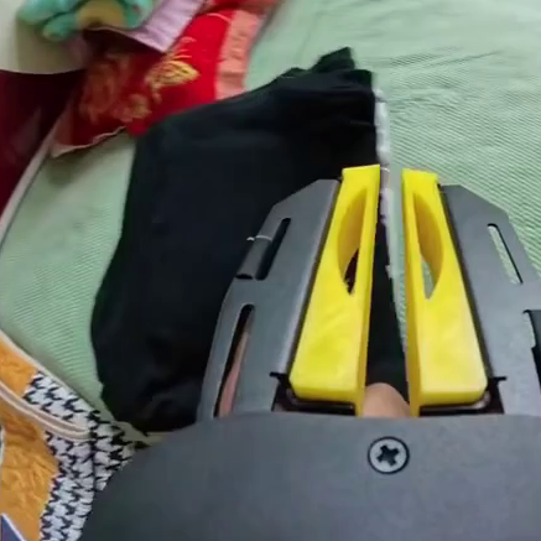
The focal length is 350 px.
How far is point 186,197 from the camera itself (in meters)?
0.387

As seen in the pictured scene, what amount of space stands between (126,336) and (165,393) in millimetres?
65

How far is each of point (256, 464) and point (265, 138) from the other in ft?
1.207

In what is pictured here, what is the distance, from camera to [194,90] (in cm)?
64.2

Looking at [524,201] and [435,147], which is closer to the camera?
[524,201]

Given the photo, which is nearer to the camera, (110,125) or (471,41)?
(471,41)

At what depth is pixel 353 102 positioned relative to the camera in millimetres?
322

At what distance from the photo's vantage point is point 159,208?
15.40 inches

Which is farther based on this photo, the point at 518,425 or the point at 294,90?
the point at 294,90

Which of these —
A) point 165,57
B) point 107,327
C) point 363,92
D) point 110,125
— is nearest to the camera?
point 363,92

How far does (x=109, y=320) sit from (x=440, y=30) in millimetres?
804

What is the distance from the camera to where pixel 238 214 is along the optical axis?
0.365m

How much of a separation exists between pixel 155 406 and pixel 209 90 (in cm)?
57.3

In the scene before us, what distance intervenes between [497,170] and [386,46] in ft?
1.325

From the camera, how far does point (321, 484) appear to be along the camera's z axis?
54 mm

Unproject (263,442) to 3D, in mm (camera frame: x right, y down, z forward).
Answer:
(-3, 31, 61)

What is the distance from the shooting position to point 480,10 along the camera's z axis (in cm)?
54.6

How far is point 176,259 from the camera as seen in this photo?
366 mm

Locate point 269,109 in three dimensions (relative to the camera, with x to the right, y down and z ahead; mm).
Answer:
(-9, -181, 376)

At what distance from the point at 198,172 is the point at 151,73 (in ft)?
1.453

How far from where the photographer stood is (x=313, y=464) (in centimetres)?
5.6

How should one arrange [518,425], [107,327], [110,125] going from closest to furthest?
1. [518,425]
2. [107,327]
3. [110,125]

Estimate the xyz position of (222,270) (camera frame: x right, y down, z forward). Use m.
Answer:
(-0.048, 0.001, 0.351)
